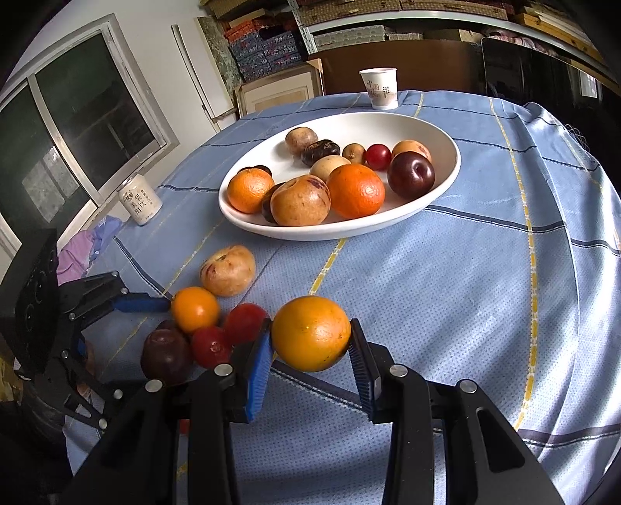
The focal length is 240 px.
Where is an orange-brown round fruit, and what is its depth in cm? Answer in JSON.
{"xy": [311, 330], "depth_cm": 9.8}
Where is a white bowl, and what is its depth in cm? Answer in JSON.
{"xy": [367, 128], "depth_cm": 28.8}
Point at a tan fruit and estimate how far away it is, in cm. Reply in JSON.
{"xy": [227, 272], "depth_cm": 16.8}
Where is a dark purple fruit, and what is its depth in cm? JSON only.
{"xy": [410, 171], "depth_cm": 16.3}
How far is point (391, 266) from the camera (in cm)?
16.4
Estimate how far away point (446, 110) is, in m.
0.33
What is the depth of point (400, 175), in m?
0.17
